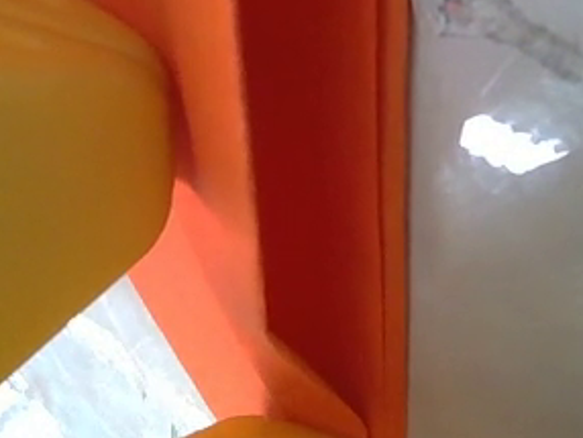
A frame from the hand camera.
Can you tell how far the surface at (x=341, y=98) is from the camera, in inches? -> 2.5
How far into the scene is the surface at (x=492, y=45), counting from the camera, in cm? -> 5.4
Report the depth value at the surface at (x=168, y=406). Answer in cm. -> 10.9
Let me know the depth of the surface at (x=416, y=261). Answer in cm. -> 6.6
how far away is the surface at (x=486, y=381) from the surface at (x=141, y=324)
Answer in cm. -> 5.3
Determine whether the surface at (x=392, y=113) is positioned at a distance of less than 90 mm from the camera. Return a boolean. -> True
